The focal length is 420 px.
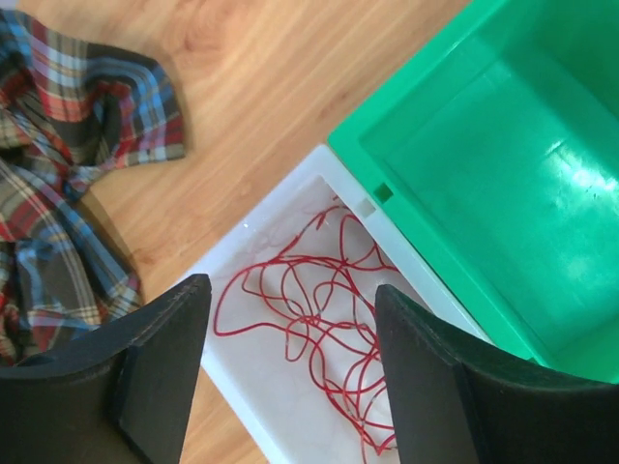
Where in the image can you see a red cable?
(331, 313)

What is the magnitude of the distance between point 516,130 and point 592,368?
12.4 cm

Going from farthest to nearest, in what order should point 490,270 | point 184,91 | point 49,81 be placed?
point 184,91 → point 49,81 → point 490,270

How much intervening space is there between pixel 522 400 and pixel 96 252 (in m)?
0.307

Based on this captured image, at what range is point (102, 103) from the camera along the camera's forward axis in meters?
0.300

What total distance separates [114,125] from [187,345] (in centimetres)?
24.6

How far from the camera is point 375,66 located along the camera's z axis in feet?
0.828

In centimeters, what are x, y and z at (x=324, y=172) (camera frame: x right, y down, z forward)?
(0.6, -2.6, 18.5)

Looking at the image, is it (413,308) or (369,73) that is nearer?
(413,308)

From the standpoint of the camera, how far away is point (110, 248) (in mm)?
309

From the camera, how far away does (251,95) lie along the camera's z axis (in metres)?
0.278

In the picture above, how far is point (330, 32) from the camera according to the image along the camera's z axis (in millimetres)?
259

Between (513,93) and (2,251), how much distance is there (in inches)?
14.15

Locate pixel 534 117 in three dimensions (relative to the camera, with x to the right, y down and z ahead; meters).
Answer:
(0.119, -0.061, 0.225)

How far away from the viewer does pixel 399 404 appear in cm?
11.2

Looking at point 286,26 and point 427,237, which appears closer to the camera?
point 427,237

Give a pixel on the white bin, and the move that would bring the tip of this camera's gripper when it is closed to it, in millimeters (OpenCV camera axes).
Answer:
(263, 233), offset (-16, -19, 54)

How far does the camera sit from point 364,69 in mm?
255

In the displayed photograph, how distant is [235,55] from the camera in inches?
11.03
